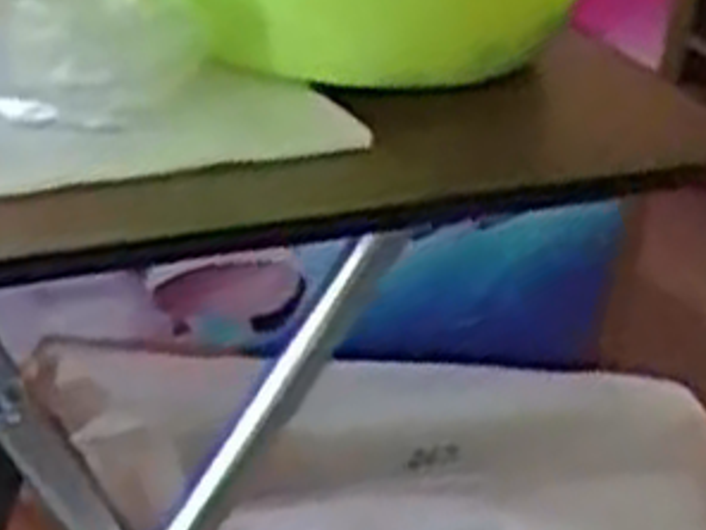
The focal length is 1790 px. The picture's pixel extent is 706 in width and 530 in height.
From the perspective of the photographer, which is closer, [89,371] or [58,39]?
[58,39]

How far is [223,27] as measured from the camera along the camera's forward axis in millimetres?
841

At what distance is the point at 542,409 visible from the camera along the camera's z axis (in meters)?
1.663

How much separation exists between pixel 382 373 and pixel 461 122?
28.38 inches

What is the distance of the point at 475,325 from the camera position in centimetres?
177.5

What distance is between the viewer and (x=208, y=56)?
2.766 feet

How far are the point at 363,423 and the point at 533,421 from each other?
173mm

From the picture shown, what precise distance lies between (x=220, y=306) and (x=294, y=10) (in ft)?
2.224

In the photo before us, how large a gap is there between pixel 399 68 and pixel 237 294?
2.031 feet

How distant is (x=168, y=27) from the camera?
0.800 m

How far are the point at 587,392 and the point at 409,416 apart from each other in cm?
17.4

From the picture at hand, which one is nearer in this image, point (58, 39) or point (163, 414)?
point (58, 39)

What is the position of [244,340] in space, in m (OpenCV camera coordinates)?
(-0.095, 0.066, 1.573)

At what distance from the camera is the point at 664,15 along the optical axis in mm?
1629

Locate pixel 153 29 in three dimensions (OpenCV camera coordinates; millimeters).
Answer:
(-89, -105, 795)

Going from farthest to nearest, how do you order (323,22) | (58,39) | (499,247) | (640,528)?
(499,247) > (640,528) > (323,22) > (58,39)

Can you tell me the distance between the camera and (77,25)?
2.563ft

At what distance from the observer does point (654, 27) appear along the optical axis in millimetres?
1625

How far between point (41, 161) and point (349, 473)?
80.5cm

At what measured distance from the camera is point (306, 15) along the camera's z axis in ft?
2.892

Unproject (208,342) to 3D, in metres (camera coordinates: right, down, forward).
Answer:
(-0.125, 0.067, 1.554)

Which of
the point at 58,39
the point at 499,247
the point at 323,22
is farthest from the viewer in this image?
the point at 499,247

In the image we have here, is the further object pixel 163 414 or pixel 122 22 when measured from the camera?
pixel 163 414
